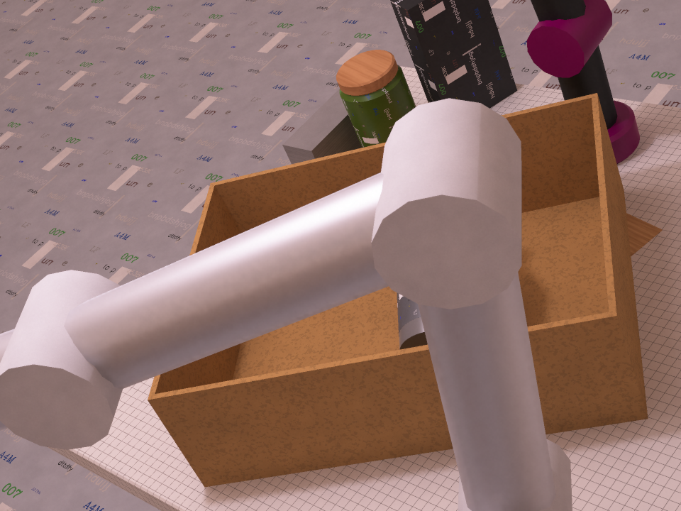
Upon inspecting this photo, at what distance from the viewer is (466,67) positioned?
1.401 meters

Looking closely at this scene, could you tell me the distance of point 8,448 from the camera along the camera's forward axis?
2358mm

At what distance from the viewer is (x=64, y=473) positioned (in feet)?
7.386

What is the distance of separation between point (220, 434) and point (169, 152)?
6.351ft

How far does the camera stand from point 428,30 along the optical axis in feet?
4.451

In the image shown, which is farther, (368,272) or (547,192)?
(547,192)

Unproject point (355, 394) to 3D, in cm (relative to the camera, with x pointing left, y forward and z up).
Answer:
(-1.3, 104.5, -11.5)

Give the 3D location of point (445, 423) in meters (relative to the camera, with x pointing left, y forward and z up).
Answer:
(-0.088, 1.057, -0.140)

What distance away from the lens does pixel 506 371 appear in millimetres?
745

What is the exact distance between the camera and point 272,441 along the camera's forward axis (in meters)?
1.096

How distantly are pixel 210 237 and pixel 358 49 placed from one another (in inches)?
72.18

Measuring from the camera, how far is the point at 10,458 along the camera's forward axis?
233.4cm

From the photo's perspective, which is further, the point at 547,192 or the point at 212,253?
the point at 547,192

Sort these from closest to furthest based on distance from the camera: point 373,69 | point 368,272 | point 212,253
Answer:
point 368,272
point 212,253
point 373,69

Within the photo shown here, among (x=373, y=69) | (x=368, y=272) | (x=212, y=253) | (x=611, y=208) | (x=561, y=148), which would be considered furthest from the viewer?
(x=373, y=69)

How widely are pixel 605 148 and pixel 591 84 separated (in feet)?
0.391

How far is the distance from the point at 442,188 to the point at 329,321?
0.622m

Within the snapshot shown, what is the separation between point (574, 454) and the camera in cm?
102.7

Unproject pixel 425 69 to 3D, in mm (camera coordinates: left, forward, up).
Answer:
(-93, 1391, 204)

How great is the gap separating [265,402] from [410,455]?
13.5 centimetres

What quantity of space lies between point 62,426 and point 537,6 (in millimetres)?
636

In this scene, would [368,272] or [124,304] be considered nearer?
[368,272]

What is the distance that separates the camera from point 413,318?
1.046 metres
